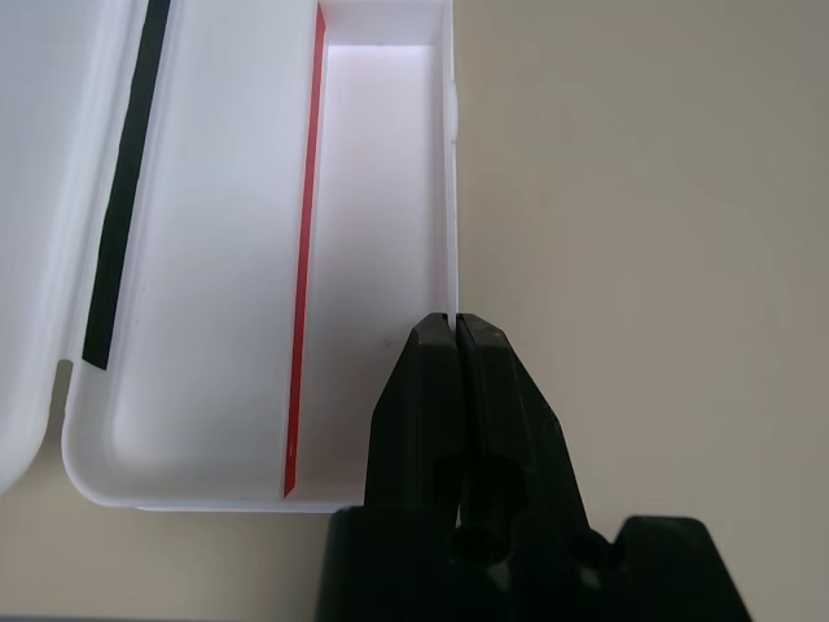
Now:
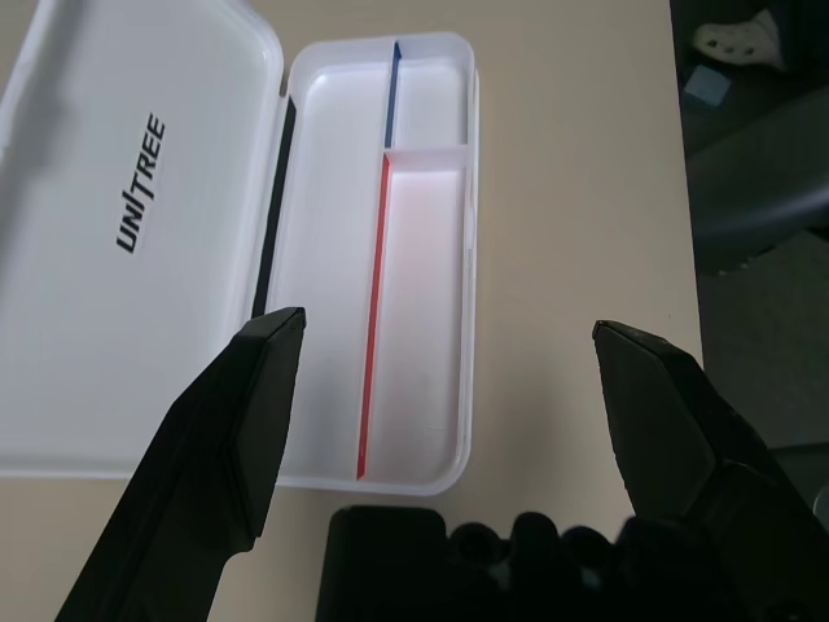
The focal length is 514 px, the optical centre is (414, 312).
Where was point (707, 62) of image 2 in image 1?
out of view
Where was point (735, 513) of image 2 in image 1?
on the gripper
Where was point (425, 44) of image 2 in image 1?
out of view
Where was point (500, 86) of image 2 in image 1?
out of view
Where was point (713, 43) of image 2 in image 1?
out of view
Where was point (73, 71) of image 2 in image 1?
out of view
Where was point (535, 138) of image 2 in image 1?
out of view
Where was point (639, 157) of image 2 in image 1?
out of view
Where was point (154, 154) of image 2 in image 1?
out of view
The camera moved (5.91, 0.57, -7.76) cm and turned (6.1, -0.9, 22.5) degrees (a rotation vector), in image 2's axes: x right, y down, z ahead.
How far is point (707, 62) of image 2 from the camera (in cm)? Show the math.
Same point in image 1: out of view, so can't triangulate
Depth by eye ≈ 104.7 cm
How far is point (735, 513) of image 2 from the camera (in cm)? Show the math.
Same point in image 1: it moves with the camera, so can't triangulate
Depth by eye ≈ 7.3 cm
